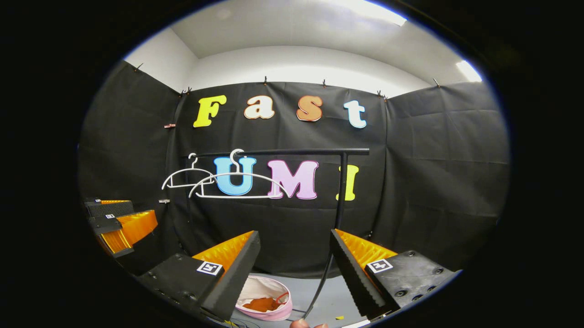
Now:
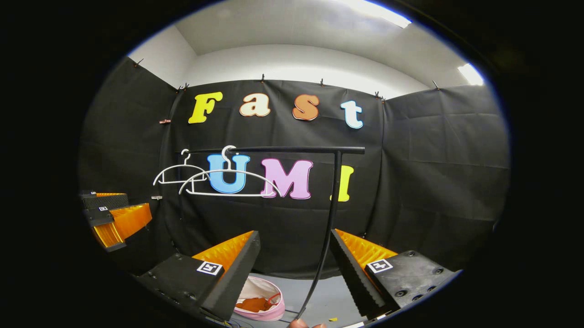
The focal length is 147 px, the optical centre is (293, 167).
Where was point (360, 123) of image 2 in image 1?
[364, 122]
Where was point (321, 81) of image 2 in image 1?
[323, 81]
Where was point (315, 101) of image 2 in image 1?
[319, 102]
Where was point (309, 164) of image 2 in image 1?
[315, 164]
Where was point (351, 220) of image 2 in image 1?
[358, 219]
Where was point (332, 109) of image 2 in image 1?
[335, 109]
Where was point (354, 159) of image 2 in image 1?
[359, 158]
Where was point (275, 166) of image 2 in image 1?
[281, 167]
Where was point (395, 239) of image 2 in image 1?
[401, 237]
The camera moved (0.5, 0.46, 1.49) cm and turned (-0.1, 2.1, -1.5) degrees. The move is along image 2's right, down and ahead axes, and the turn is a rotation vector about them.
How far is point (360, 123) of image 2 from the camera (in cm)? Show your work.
In image 1: (364, 122)
Lens distortion: too large to triangulate
Estimated depth ≈ 103.4 cm
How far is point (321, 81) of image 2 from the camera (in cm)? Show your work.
In image 1: (323, 81)
Lens distortion: too large to triangulate
Estimated depth ≈ 106.3 cm
